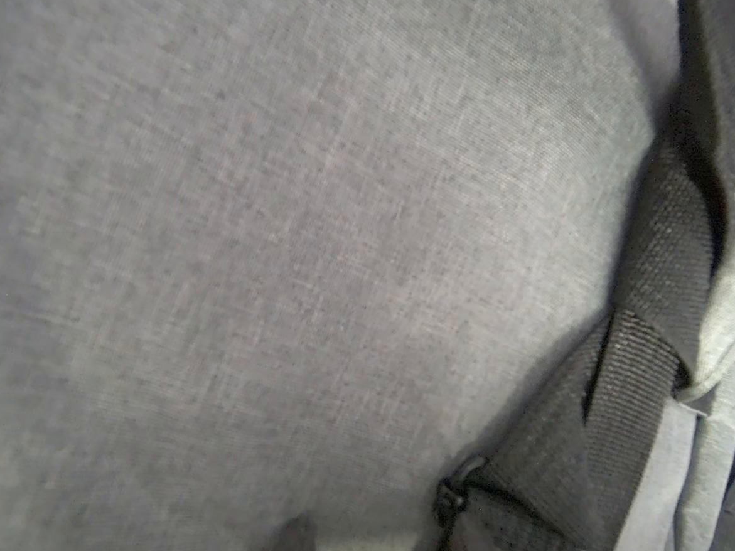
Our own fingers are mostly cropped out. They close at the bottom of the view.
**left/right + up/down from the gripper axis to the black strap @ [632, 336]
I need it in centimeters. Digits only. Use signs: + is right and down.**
(7.4, -2.7)

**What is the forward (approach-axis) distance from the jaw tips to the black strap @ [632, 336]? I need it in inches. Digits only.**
1.5

